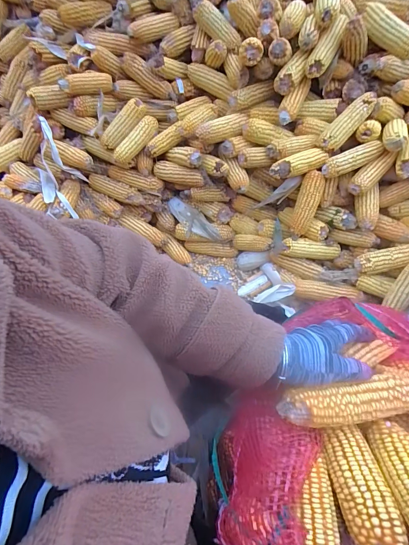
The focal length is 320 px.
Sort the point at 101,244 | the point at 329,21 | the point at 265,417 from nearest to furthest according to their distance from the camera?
1. the point at 101,244
2. the point at 265,417
3. the point at 329,21

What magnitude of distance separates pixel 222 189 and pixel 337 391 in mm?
596

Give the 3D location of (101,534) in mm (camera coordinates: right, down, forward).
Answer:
(-70, 175, 214)

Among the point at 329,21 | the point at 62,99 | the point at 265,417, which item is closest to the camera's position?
the point at 265,417

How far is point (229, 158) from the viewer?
30.08 inches

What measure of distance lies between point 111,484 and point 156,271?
18.2 cm

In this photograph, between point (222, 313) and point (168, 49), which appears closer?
point (222, 313)

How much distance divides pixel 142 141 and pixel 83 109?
160mm

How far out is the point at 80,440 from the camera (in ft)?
0.712

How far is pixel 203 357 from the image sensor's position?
345 mm

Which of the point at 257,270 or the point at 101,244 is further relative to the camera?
the point at 257,270

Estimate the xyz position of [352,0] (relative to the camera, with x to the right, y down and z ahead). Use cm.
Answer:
(36.6, -67.6, 78.6)

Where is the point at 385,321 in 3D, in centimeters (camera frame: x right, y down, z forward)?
(21.6, 5.8, 39.8)

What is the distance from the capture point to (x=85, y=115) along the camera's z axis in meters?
0.754

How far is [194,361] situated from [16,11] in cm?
102.4

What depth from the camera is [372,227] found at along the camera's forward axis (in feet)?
2.506

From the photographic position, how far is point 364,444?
36.3 cm

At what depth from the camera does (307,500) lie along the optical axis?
336 mm

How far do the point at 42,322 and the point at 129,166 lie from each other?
0.711 metres

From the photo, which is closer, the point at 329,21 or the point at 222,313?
the point at 222,313

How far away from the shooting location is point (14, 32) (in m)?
0.791

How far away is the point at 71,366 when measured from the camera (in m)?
0.218

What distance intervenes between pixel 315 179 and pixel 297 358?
20.82 inches
